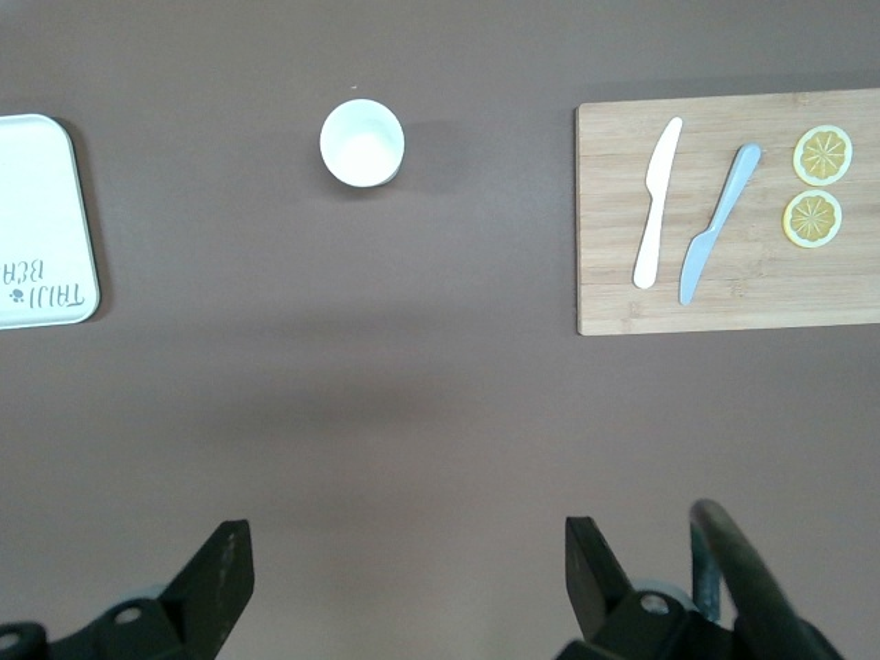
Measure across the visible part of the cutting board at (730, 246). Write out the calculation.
Physical size ≈ 23.8 cm
Opposite edges: (724, 97), (734, 329)
Size in pixels = sqrt((734 - 724)^2 + (329 - 97)^2) = 232 px
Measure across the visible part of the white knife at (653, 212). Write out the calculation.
Physical size ≈ 17.1 cm
Opposite edges: (640, 288), (669, 120)
Size in pixels = sqrt((669 - 640)^2 + (288 - 120)^2) = 170 px
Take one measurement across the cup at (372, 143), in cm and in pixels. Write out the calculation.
Physical size ≈ 7.6 cm
Opposite edges: (321, 143), (403, 143)
Size in pixels = 403 - 321 = 82 px
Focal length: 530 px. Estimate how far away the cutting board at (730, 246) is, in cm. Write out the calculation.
Depth = focal length * physical size / size in pixels = 530 * 23.8 / 232 = 54.4 cm
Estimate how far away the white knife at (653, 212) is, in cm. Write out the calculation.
Depth = focal length * physical size / size in pixels = 530 * 17.1 / 170 = 53.3 cm
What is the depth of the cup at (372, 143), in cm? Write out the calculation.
Depth = focal length * physical size / size in pixels = 530 * 7.6 / 82 = 49.1 cm
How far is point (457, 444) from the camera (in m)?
0.60
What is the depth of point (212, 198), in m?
0.57
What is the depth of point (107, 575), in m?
0.64
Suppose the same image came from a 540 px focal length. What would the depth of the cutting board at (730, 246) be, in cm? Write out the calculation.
Depth = focal length * physical size / size in pixels = 540 * 23.8 / 232 = 55.4 cm
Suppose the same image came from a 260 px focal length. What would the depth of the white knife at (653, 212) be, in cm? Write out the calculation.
Depth = focal length * physical size / size in pixels = 260 * 17.1 / 170 = 26.2 cm
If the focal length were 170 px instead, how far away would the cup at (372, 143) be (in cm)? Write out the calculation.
Depth = focal length * physical size / size in pixels = 170 * 7.6 / 82 = 15.8 cm
